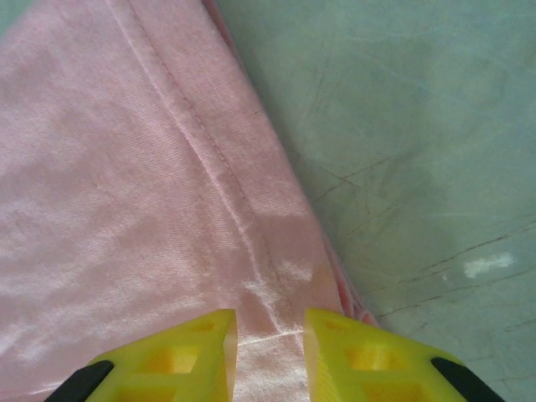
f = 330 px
Ignoring sideways offset, the pink cloth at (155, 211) is ahead of the fingertips along the gripper's pointing direction by 2.4 cm.
Relative to my fingers, the pink cloth is on my left.
